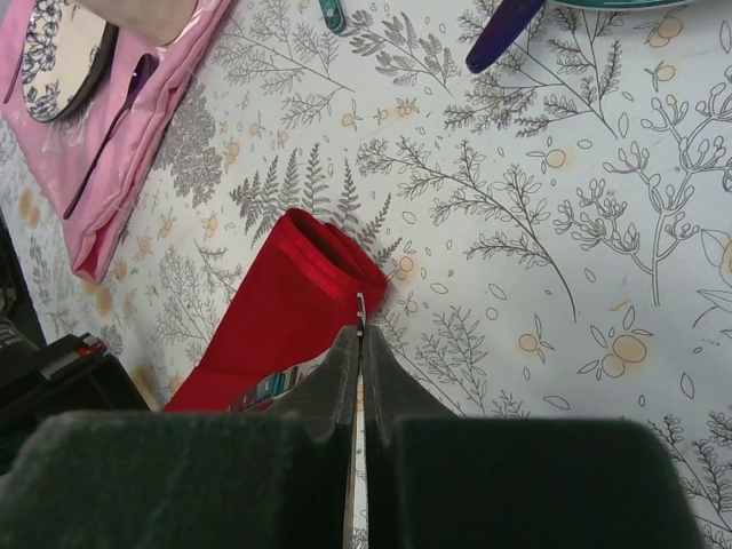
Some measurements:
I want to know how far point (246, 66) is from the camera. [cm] 35.2 centimetres from the camera.
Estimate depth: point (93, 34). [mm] Roughly 486 millimetres from the viewpoint.
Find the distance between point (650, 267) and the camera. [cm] Its depth is about 19.0 centimetres.
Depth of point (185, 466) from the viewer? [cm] Approximately 3.2 centimetres.
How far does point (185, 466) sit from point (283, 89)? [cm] Just about 33.5 centimetres.
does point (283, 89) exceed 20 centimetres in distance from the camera Yes
